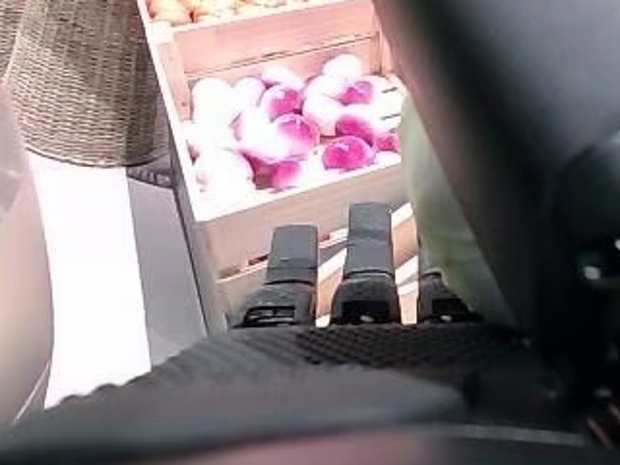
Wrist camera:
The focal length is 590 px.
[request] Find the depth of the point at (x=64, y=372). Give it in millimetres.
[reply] 813 millimetres
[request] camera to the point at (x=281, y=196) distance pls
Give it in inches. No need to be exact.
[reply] 19 inches
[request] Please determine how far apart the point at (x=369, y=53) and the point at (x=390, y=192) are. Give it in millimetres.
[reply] 390 millimetres
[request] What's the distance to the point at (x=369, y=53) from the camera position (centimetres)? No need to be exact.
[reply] 83 centimetres
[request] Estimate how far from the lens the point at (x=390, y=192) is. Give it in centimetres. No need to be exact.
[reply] 52 centimetres
